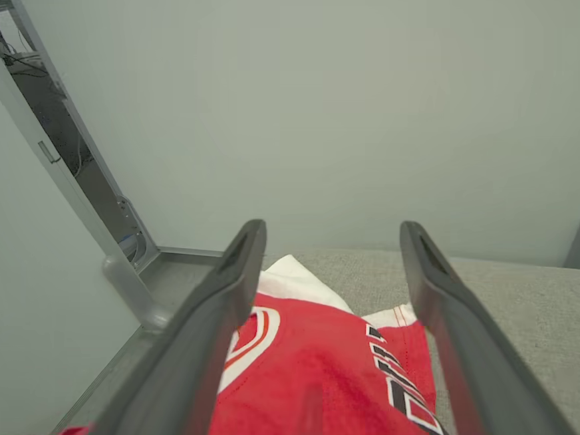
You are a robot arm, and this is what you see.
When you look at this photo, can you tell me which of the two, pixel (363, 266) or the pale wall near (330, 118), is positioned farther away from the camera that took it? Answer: pale wall near (330, 118)
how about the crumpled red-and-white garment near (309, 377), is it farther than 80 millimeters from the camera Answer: yes
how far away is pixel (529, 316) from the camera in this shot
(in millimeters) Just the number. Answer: 227
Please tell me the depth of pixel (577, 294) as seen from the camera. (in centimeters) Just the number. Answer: 23.7
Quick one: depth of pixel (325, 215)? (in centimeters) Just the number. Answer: 64.5
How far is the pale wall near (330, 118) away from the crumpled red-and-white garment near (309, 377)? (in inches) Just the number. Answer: 17.3
